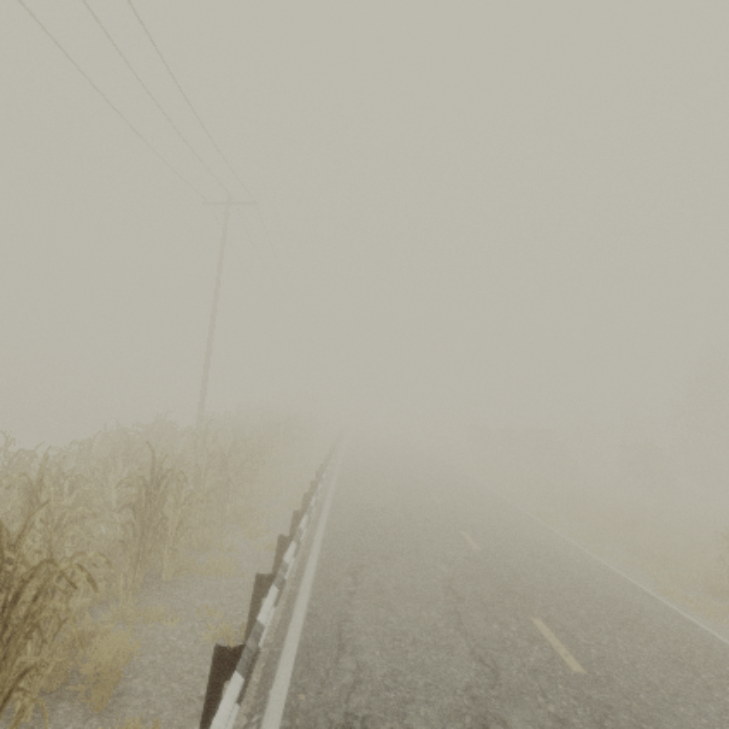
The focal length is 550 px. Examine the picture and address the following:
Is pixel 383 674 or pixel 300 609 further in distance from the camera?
pixel 300 609

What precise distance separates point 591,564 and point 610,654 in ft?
20.8

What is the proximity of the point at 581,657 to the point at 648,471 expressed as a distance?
107ft

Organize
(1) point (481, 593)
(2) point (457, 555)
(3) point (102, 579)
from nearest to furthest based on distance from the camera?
(3) point (102, 579)
(1) point (481, 593)
(2) point (457, 555)

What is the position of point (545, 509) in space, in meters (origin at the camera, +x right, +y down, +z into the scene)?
(7.57, 5.97, 24.39)

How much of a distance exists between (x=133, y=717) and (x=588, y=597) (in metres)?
8.58

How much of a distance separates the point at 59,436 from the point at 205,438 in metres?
14.0

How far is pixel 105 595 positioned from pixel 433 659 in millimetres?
4457

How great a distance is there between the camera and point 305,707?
5.82 m

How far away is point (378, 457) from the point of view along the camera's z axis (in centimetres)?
3213

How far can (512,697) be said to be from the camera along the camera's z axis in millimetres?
6594

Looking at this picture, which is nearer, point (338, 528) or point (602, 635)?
point (602, 635)

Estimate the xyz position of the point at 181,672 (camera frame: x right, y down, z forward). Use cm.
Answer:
(-200, 332, 638)

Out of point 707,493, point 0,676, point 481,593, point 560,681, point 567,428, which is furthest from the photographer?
point 567,428

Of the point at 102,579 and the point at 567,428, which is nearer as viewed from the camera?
the point at 102,579

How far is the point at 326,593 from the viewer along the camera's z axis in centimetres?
906

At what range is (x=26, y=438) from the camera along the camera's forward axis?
917 inches

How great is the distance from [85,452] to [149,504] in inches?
245

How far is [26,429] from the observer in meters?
25.7

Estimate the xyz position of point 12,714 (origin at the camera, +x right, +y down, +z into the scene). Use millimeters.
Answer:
(-3129, 3068, 5195)
